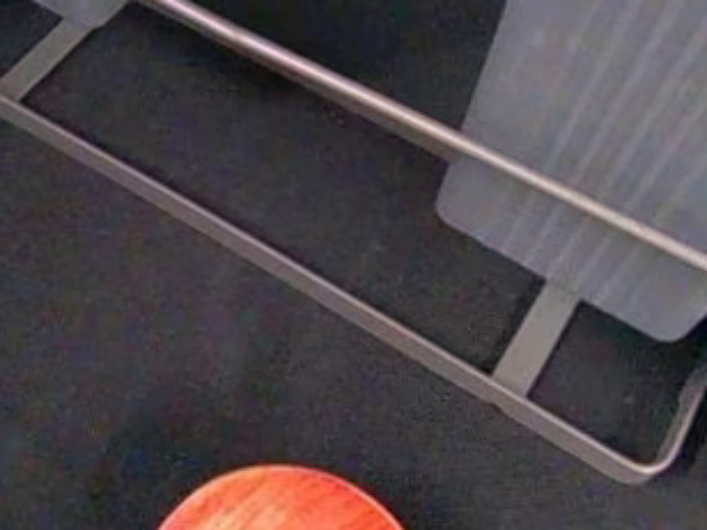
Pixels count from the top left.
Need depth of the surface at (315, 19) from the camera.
About 11.9 in.
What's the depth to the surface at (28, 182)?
About 9.6 in.
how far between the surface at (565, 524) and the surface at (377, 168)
About 4.3 in.
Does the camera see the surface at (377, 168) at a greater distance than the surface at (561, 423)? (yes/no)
Yes.
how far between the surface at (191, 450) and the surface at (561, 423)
About 3.5 in.
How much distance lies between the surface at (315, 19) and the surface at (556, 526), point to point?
About 6.9 in.
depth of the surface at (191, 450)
About 8.5 in.
